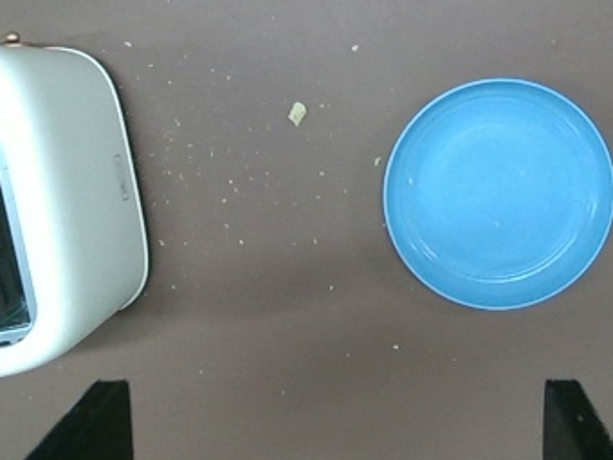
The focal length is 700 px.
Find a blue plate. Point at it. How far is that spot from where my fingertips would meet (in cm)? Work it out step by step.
Where the fingertips would meet: at (340, 394), depth ≈ 16.4 cm
Blue plate: at (500, 172), depth ≈ 61.4 cm
Forward = object depth - fingertip depth = 61.4 - 16.4 = 45.0 cm
Right of the fingertips ≈ 11.2 cm
Down from the fingertips ≈ -2.6 cm
Distance = sqrt(forward^2 + right^2 + down^2) = sqrt(45.0^2 + 11.2^2 + (-2.6)^2) = 46.4 cm
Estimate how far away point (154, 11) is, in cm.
60.4
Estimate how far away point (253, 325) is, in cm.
62.4
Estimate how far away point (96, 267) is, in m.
0.496
